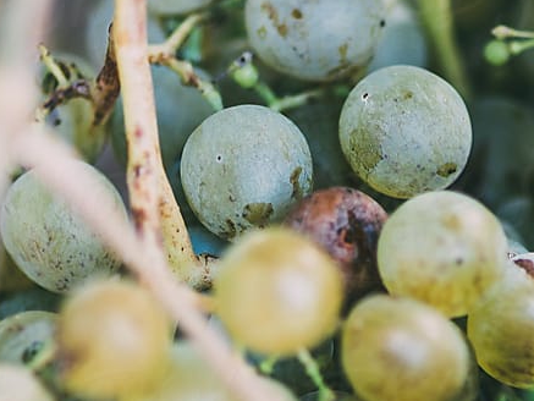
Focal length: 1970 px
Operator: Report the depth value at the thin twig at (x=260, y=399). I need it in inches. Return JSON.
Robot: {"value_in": 7.1}
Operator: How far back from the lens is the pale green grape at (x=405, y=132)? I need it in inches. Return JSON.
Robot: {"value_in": 8.6}
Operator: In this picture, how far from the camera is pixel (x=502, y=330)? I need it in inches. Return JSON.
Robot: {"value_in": 8.2}
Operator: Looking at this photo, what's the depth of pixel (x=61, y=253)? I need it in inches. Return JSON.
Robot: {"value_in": 8.5}
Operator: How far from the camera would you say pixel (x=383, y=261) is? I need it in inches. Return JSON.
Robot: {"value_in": 8.3}
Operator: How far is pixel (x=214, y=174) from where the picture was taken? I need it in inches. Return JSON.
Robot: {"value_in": 8.4}
